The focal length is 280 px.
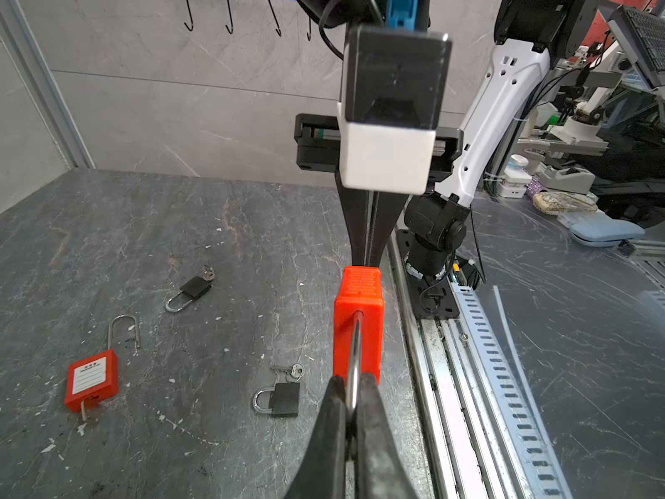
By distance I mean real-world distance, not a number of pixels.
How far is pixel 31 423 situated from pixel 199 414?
15.8cm

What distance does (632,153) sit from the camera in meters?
1.011

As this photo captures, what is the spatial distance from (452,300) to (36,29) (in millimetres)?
908

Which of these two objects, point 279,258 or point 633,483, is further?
point 279,258

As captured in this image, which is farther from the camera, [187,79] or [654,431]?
[187,79]

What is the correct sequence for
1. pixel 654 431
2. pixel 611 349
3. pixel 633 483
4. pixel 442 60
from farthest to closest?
pixel 611 349 → pixel 654 431 → pixel 633 483 → pixel 442 60

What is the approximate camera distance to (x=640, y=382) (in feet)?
1.170

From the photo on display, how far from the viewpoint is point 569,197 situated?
64.8cm

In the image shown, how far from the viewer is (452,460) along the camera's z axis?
29.9 centimetres

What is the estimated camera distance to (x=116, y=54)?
589 mm

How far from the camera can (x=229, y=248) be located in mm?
513

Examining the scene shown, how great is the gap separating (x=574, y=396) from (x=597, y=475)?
0.079 m

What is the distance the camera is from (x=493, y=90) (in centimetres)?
33.7

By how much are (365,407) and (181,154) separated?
790 millimetres

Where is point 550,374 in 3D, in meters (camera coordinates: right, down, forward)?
(0.293, 0.157, 0.362)

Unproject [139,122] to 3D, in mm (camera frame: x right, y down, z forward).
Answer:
(-447, -278, 673)

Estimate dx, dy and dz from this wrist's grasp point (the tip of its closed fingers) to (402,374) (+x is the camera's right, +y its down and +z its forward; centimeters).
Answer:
(8.5, 10.1, 26.3)

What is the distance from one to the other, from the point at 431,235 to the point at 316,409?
0.255m

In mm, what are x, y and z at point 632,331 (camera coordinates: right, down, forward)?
(478, 122, 416)

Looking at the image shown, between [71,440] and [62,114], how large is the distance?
660mm

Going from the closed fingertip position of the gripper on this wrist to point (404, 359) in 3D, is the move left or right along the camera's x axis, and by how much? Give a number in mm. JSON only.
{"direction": "right", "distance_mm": 91}

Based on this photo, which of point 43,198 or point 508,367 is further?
point 43,198

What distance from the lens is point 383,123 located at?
0.086 m

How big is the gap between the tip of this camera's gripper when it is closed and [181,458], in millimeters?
287

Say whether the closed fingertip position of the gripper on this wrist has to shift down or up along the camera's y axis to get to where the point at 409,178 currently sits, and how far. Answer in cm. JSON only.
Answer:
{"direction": "up", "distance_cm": 6.9}

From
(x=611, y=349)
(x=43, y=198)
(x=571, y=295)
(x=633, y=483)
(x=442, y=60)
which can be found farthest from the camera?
(x=43, y=198)

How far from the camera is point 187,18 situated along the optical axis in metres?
0.549
